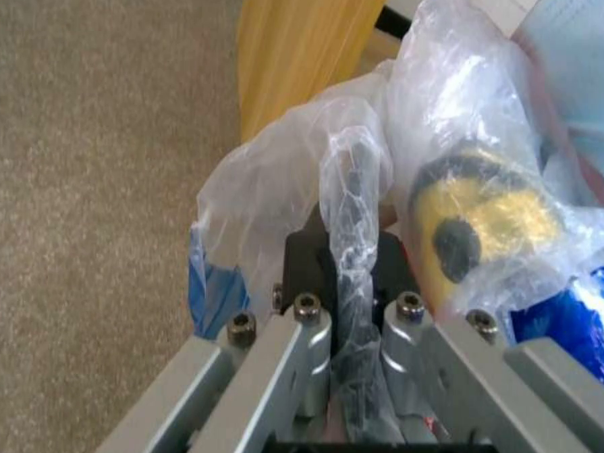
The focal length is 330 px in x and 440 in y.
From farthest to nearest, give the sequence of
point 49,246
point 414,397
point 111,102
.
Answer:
point 111,102
point 49,246
point 414,397

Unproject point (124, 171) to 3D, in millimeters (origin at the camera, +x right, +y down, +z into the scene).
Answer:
(-212, -49, 395)

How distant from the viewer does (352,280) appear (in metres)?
0.106

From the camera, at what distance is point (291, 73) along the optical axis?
0.351m

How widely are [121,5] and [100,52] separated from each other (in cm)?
10.1

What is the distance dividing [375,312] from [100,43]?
52.5 cm

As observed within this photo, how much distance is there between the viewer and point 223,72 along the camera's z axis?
0.555m

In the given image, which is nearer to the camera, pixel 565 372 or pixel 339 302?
pixel 565 372

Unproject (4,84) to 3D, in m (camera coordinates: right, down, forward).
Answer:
(-0.341, -0.122, 0.378)

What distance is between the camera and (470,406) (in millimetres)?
73

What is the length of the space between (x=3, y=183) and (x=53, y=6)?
0.244m

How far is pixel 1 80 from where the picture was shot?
0.379m

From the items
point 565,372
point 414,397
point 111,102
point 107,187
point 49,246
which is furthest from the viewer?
point 111,102

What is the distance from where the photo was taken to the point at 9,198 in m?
0.327

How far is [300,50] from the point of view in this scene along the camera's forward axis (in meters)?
0.335

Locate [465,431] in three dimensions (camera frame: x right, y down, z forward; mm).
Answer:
(39, 36, 76)

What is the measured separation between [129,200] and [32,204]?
89 mm

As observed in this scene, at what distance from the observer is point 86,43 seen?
1.503 feet

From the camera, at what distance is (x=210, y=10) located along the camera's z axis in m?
0.621

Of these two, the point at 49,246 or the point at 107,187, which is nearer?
the point at 49,246

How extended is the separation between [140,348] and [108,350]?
0.088 feet

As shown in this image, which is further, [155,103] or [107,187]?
[155,103]

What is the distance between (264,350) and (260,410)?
0.047ft
